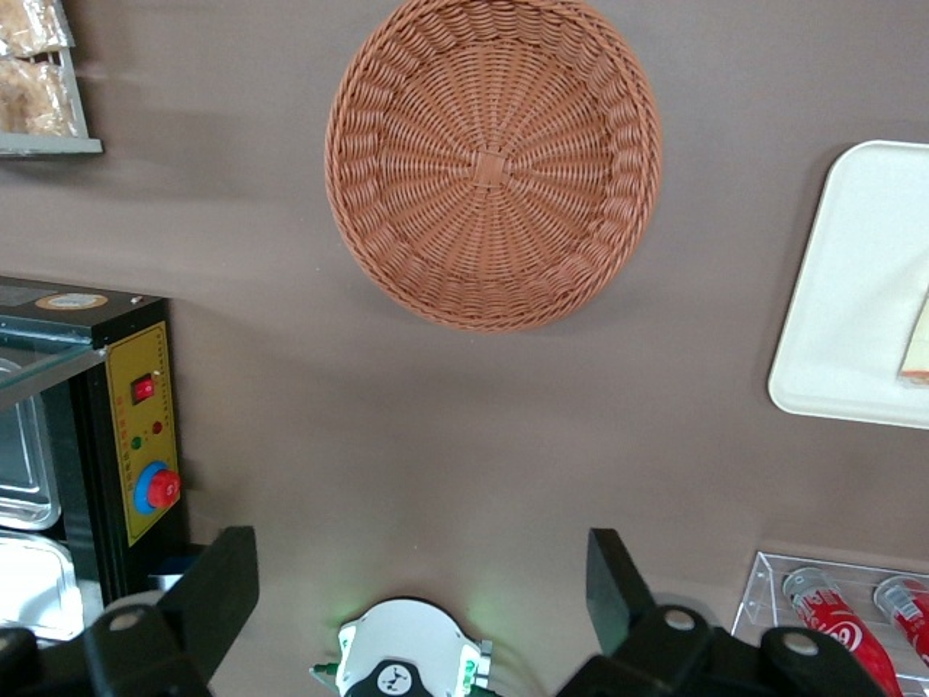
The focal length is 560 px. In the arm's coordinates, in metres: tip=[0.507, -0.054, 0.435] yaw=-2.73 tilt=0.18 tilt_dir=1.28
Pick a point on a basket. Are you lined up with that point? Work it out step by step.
Basket: at (494, 160)
Going straight down, the gripper lands at: (503, 280)
Gap right in the picture ≈ -0.010 m
Gap up in the picture ≈ 0.115 m
Picture right, in the arm's axes = (cos(yaw), sin(yaw)) = (cos(-2.73), sin(-2.73)) = (-0.916, -0.400)
Picture up, in the arm's axes = (-sin(yaw), cos(yaw)) = (0.400, -0.916)
Move = gap right × picture right + gap up × picture up = -0.010 × (-0.916, -0.400) + 0.115 × (0.400, -0.916) = (0.055, -0.101) m
New position = tip + move = (0.507, -0.054) + (0.055, -0.101) = (0.562, -0.155) m
Length of the move = √(0.055² + (-0.101)²) = 0.115 m
Lined up (within 0.02 m)? 0.115 ≥ 0.02, so no
